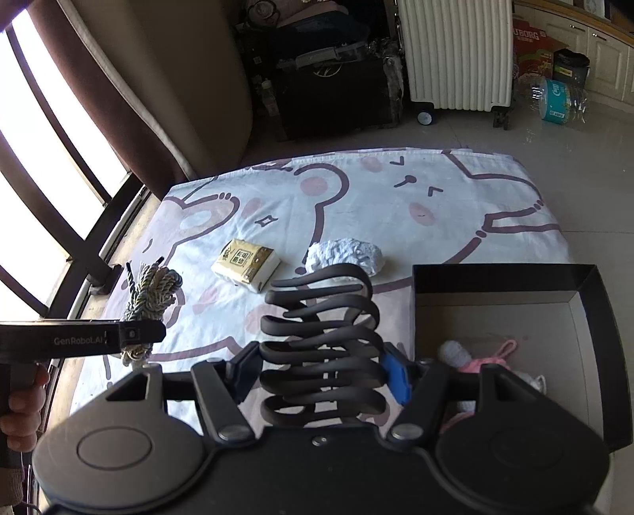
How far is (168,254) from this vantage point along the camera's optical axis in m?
0.444

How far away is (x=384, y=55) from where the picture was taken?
0.701 m

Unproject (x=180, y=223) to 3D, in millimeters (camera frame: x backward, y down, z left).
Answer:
(-489, -94, 260)

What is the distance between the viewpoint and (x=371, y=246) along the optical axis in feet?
0.993

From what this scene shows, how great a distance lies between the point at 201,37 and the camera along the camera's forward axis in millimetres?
562

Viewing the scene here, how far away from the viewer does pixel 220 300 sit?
354mm

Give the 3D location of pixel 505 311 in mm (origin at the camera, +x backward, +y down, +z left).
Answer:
(-261, 37, -188)

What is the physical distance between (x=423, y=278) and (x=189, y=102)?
63.7 centimetres

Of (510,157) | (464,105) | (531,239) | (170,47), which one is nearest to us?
(531,239)

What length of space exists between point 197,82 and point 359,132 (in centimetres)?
52.1

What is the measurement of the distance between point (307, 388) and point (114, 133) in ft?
2.013

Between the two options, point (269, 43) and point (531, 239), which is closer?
point (531, 239)

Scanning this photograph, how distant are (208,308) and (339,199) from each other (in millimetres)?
236

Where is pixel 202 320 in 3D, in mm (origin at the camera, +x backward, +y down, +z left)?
(-341, 56, 149)

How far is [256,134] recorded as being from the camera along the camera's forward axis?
99.8cm

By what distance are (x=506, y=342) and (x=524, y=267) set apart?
75 millimetres

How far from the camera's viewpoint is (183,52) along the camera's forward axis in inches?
19.57

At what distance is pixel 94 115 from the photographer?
38.2cm

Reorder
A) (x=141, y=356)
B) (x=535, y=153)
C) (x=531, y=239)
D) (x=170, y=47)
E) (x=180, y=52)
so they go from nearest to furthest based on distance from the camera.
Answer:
(x=141, y=356) → (x=531, y=239) → (x=170, y=47) → (x=180, y=52) → (x=535, y=153)

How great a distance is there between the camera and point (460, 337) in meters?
0.259

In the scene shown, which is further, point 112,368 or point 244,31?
point 244,31

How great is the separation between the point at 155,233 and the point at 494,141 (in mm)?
933

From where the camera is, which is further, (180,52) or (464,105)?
(464,105)
